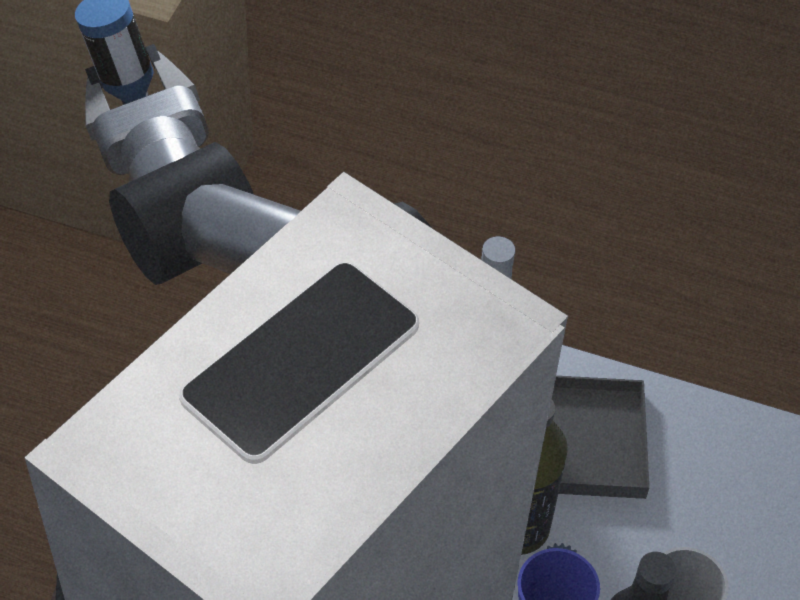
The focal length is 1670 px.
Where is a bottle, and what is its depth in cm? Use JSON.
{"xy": [115, 48], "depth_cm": 174.9}
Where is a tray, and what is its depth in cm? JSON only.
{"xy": [603, 436], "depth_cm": 169.3}
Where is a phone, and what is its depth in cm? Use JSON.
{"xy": [298, 362], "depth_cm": 104.0}
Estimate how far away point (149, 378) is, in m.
1.04
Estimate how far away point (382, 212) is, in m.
1.12
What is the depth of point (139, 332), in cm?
289.5
